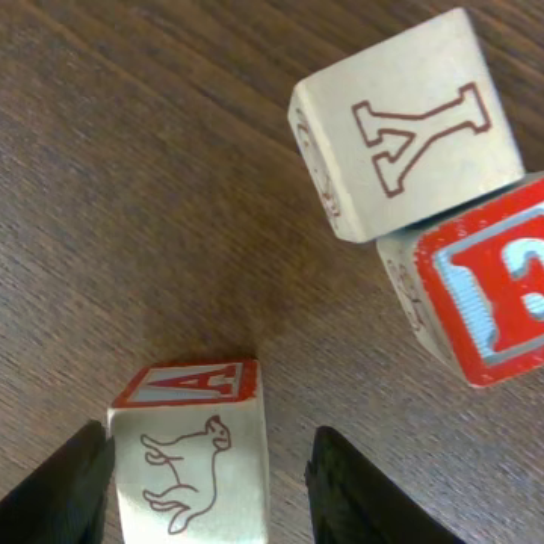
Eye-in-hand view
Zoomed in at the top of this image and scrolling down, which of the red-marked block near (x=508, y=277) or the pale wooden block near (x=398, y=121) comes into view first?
The pale wooden block.
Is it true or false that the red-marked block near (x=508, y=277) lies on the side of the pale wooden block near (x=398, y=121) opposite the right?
False.
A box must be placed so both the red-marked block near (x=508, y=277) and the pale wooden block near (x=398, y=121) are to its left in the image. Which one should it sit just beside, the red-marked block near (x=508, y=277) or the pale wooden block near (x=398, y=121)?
The red-marked block.
